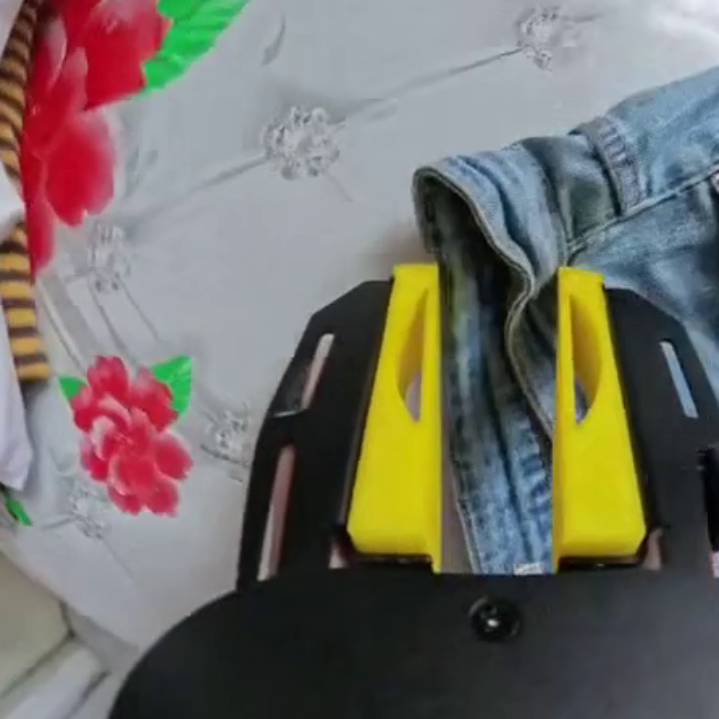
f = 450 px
Distance of the spot at pixel (407,483) from the lens (inches)? No need to be exact.
Answer: 3 in.
What's the range from the camera to the spot at pixel (233,314) (inches)? No need to be exact.
Answer: 8 in.
Which is the more faraway one, the spot at pixel (256,209) or the spot at pixel (396,514)?
Answer: The spot at pixel (256,209).
How far off is the spot at pixel (239,251) from whoever took this picture (inches)? No need to be exact.
Answer: 8 in.
Less than 15 in between the lens and the spot at pixel (601,107)? (yes/no)
Answer: Yes.
Compute the depth of the spot at pixel (225,365) in camera coordinates. (Unit: inches) No need to be exact.
Answer: 8 in.
